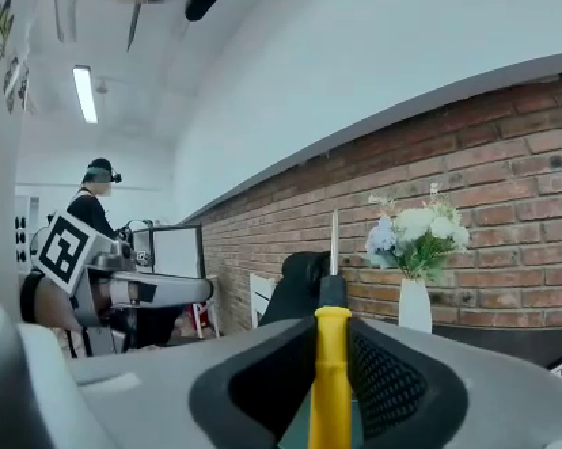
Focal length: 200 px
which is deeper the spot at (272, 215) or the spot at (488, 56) The spot at (272, 215)
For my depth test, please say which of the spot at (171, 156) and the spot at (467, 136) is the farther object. The spot at (171, 156)
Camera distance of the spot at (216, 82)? 5.8 feet
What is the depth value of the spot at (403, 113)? 1.6 feet
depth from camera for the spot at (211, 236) 7.2 feet
